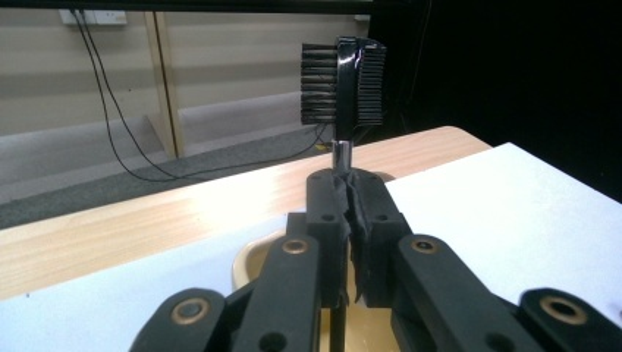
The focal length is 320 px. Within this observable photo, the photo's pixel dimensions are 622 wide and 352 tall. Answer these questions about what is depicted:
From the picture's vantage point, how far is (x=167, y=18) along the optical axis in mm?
1126

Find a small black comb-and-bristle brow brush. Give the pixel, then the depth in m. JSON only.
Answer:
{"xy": [345, 82], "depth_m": 0.098}

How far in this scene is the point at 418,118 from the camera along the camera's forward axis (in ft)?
4.50

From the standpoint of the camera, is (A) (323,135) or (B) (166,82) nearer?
(B) (166,82)

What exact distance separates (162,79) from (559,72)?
1.31 metres

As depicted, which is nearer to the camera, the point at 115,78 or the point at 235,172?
the point at 115,78

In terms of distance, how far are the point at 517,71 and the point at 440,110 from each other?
0.32 metres

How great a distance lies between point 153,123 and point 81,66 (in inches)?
12.89

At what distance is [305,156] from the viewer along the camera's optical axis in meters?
1.61

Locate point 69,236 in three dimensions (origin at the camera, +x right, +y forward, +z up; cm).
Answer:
(-21.9, 28.5, -5.5)

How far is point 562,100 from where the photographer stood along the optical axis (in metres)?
0.89

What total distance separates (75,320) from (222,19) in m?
1.25

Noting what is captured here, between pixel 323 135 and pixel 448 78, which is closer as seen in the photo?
pixel 448 78

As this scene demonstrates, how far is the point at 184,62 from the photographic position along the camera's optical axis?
1238 mm

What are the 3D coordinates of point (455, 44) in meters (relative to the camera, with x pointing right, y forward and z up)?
(0.510, 1.124, 0.467)

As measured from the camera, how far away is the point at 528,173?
43.0 cm

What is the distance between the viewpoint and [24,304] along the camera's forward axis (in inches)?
8.40

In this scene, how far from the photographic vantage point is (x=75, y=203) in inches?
46.25
